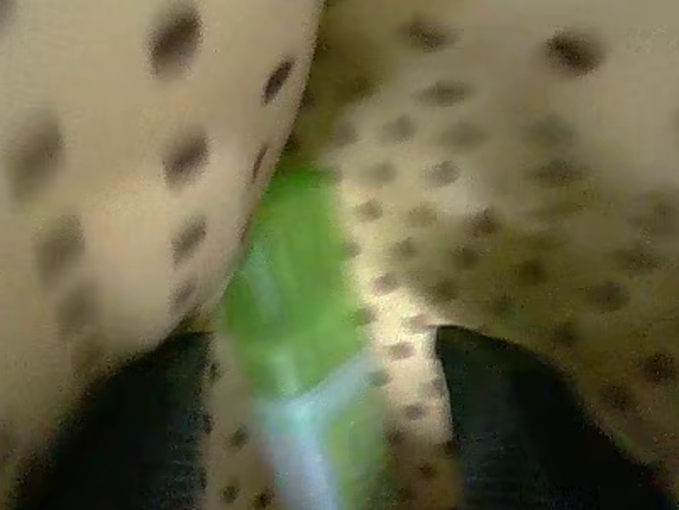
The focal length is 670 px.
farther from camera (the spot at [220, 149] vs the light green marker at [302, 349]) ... the light green marker at [302, 349]
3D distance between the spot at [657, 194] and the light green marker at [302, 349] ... 0.057 metres
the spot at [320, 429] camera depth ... 0.112 metres
